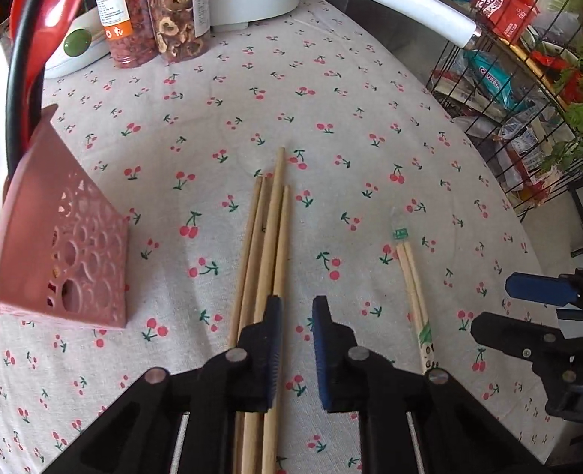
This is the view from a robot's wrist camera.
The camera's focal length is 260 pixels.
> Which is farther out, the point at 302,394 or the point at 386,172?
point at 386,172
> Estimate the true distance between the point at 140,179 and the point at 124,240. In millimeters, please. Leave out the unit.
46
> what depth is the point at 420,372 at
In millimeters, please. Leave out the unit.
134
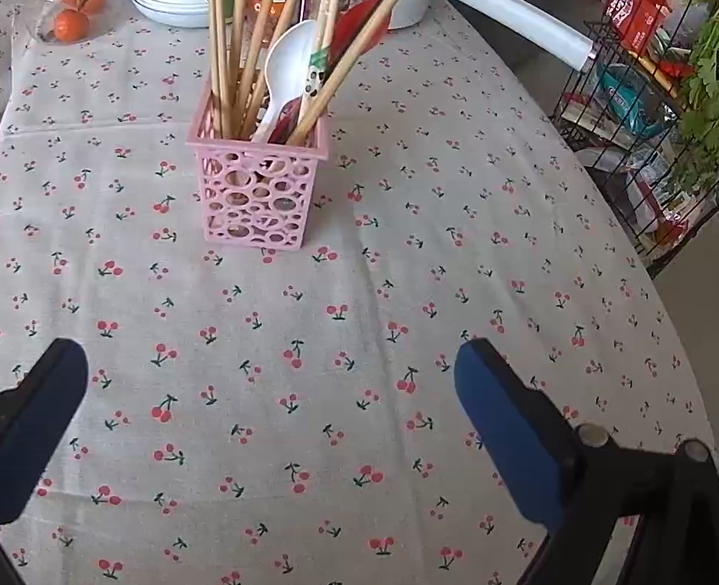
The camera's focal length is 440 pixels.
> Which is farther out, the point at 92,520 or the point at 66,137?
point at 66,137
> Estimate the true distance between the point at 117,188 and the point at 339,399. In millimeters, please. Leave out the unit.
225
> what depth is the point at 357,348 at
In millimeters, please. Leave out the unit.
282
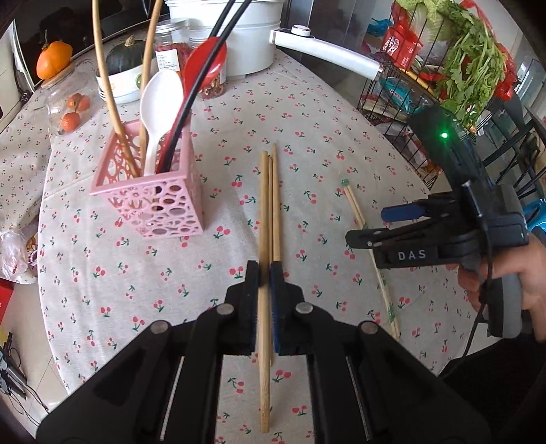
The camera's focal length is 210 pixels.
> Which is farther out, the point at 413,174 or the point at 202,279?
point at 413,174
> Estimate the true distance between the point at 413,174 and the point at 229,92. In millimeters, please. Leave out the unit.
342
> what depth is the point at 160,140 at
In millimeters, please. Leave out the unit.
143
